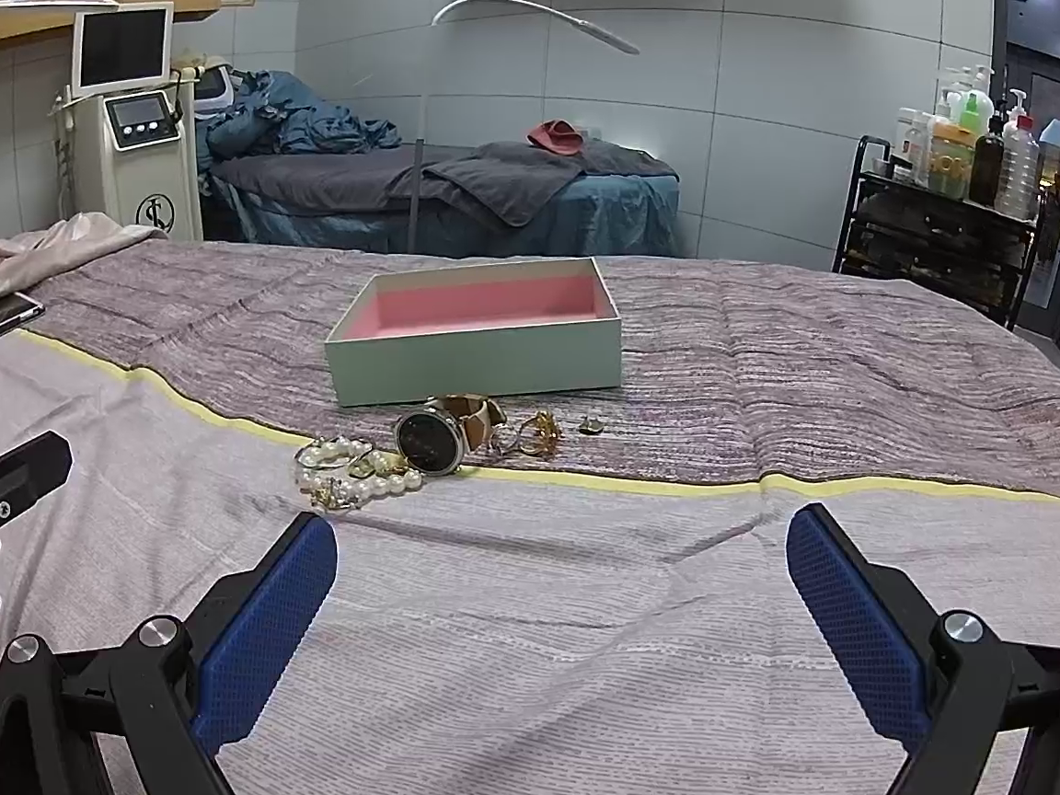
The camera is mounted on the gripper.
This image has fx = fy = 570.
<question>need width of the watch at (443, 431)
In mm, please. Number only.</question>
<answer>35</answer>
<question>Camera-wise, the watch at (443, 431) or the white machine at (127, 144), which is closer?</question>
<answer>watch</answer>
